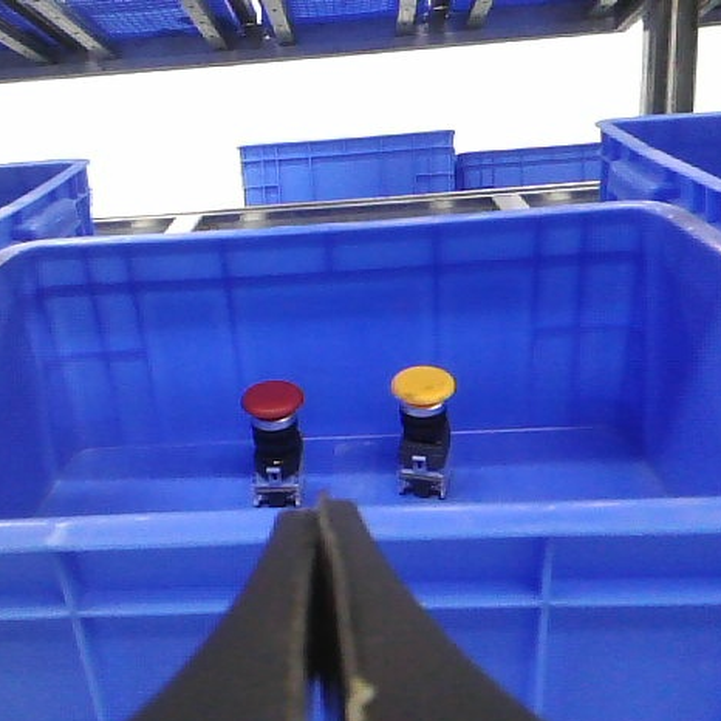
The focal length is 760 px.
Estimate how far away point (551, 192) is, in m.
1.06
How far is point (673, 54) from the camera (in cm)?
164.0
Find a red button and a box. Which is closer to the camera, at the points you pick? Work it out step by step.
Red button: pixel (273, 403), depth ~ 44.7 cm
Box: pixel (463, 565), depth ~ 21.2 cm
Comparison: 21.2 < 44.7
Closer: box
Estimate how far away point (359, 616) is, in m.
0.08
